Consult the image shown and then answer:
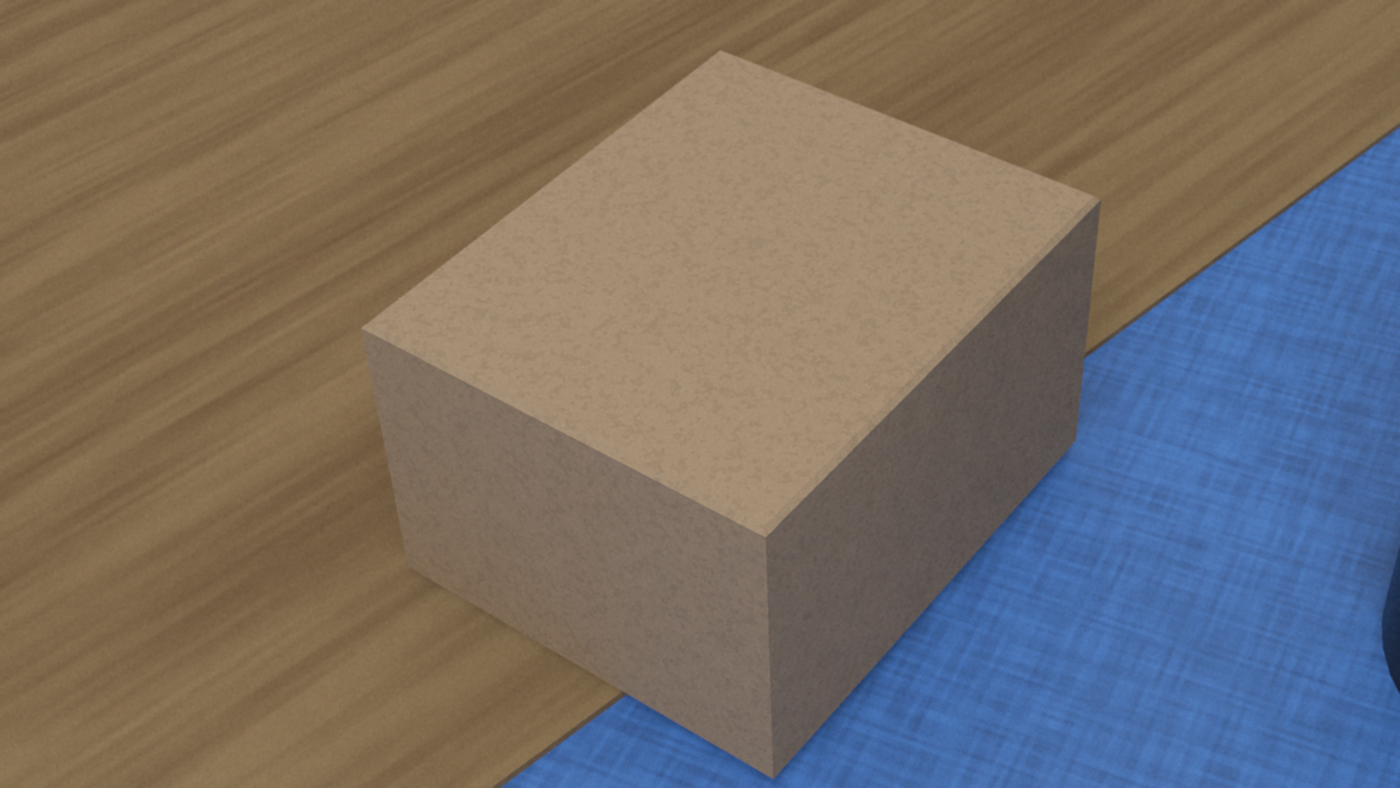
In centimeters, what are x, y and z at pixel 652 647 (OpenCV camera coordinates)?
(-0.6, 3.4, 28.6)

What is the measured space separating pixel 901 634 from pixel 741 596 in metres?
0.046

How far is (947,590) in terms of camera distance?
1.025ft

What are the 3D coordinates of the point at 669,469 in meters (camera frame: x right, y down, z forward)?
(-0.004, 0.009, 0.263)

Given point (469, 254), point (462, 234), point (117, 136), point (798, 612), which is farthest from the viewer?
point (117, 136)

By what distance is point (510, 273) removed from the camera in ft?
0.958

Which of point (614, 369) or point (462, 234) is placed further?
point (462, 234)

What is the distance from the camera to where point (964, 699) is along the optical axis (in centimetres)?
29.8

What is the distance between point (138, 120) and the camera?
40.7 cm

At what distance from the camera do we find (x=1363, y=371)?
34.3 centimetres

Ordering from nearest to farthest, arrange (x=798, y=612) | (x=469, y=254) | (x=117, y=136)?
(x=798, y=612), (x=469, y=254), (x=117, y=136)

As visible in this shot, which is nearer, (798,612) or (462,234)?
(798,612)

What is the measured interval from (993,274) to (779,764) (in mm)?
71

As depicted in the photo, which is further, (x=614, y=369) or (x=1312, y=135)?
(x=1312, y=135)

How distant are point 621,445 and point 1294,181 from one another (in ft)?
0.544

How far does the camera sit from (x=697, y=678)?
0.284m

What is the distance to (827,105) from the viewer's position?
0.318 meters

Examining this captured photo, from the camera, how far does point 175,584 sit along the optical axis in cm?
31.8

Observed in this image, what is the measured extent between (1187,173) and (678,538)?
156 millimetres

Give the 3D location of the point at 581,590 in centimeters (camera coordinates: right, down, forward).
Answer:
(-1.6, 2.6, 29.0)

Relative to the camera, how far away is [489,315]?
28.6 centimetres

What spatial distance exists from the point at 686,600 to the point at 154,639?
86 mm

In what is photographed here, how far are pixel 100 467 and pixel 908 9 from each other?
18.3 centimetres
